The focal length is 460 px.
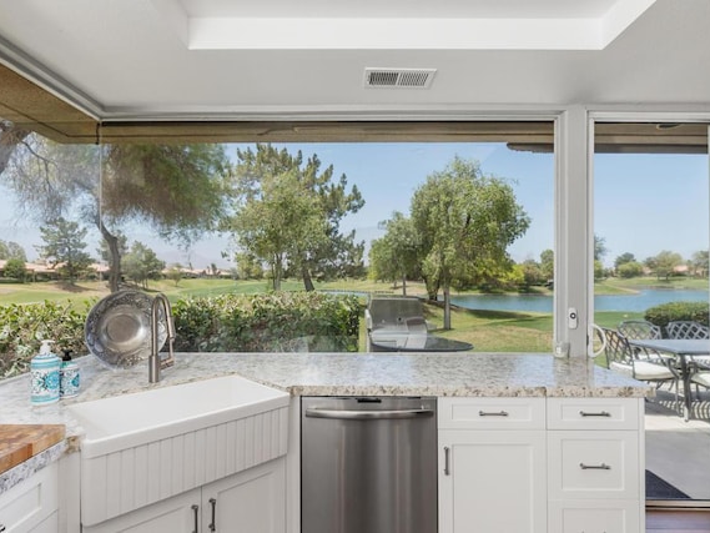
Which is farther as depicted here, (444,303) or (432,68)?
(444,303)

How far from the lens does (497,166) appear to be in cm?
262

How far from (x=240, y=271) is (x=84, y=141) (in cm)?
107

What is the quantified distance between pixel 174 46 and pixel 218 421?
150cm

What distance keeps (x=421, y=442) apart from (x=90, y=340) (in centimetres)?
158

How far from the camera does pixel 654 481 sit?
254 centimetres

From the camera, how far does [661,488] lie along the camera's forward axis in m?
2.52

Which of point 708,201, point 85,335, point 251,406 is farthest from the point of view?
point 708,201

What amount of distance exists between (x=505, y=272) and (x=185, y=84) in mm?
1977

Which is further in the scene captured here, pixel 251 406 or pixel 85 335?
pixel 85 335

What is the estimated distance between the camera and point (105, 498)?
141 cm

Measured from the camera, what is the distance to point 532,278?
2.61 metres

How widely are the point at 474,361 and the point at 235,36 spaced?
194cm

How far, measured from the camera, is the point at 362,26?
74.5 inches

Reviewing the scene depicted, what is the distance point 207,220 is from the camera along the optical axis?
2644 millimetres

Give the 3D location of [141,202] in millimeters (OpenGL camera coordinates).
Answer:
(-1229, 367, -2628)

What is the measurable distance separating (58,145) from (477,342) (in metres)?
2.44

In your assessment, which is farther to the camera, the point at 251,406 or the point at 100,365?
the point at 100,365

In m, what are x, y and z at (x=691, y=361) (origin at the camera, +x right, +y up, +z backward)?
(1.92, -0.54, -2.59)

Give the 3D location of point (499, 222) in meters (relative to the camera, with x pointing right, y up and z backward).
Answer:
(0.84, 0.25, -2.63)

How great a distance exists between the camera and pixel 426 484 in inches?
74.9

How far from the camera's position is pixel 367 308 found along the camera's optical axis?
105 inches

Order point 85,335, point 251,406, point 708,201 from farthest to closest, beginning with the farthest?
point 708,201, point 85,335, point 251,406
